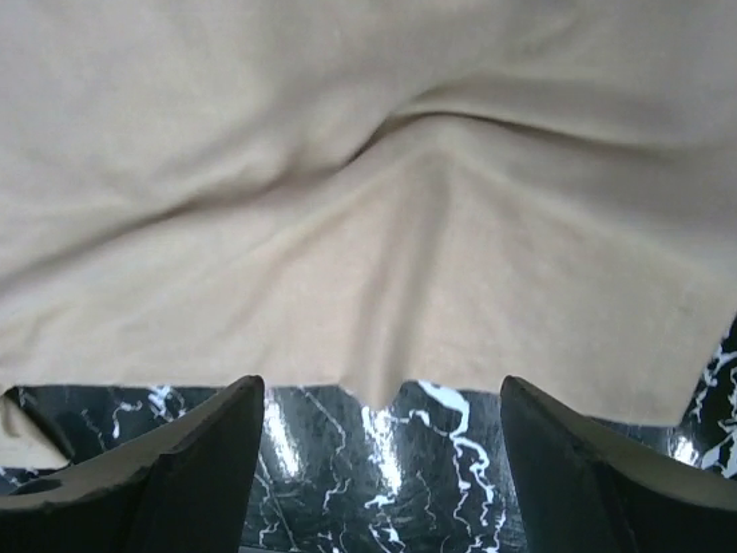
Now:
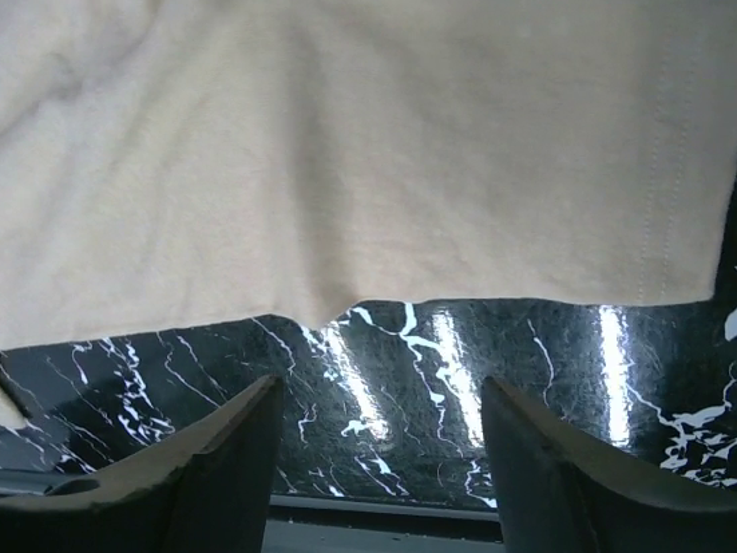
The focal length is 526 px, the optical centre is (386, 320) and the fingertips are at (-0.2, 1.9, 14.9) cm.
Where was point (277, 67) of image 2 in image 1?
[415, 205]
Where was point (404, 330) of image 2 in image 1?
[455, 432]
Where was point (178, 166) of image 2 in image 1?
[300, 259]
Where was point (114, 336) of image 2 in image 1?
[168, 392]
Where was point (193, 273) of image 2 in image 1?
[275, 343]
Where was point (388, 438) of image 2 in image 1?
[407, 513]
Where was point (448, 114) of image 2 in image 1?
[532, 267]
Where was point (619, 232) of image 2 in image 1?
[626, 370]
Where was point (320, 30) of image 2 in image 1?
[458, 187]
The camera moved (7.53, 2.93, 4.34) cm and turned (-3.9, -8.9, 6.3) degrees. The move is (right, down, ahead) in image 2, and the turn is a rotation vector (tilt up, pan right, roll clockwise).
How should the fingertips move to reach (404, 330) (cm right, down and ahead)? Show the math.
In image 1: (455, 432)
Lens distortion: small
With the camera's turn undone = (455, 432) rotated by (3.9, 8.9, -6.3) degrees = (549, 385)
Disparity in x = 549 - 404 = 145 px
Pixels from centre = 549 - 386 = 163 px
Depth = (focal length * move right - pixels from centre * move ahead) / disparity = (526 * 7.53 - 163 * 4.34) / 145 = (3960.78 - 707.42) / 145 = 3253.36 / 145 = 22.4 cm
Right of the camera = (x - centre x) * depth / focal length = (404 - 386) * 22.4 / 526 = 0.8 cm
Down from the camera = (y - centre y) * depth / focal length = (330 - 320) * 22.4 / 526 = 0.4 cm
Offset = (right, down, depth) - fingertips = (0.8, 0.4, 22.4) - (-0.2, 1.9, 14.9) = (1.0, -1.5, 7.5) cm
Would closing now pinch that exact spot? no
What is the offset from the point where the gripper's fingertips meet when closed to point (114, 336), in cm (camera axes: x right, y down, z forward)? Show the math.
In image 1: (168, 392)
Lens distortion: small
With the camera's turn undone = (168, 392) rotated by (3.9, 8.9, -6.3) degrees = (266, 371)
Disparity in x = 266 - 114 = 152 px
Pixels from centre = 266 - 386 = -120 px
Depth = (focal length * move right - pixels from centre * move ahead) / disparity = (526 * 7.53 - (-120) * 4.34) / 152 = (3960.78 - (-520.8)) / 152 = 4481.58 / 152 = 29.5 cm
Right of the camera = (x - centre x) * depth / focal length = (114 - 386) * 29.5 / 526 = -15.3 cm
Down from the camera = (y - centre y) * depth / focal length = (336 - 320) * 29.5 / 526 = 0.9 cm
Offset = (right, down, depth) - fingertips = (-15.3, 0.9, 29.5) - (-0.2, 1.9, 14.9) = (-15.1, -1.0, 14.6) cm
Would closing now pinch that exact spot? no
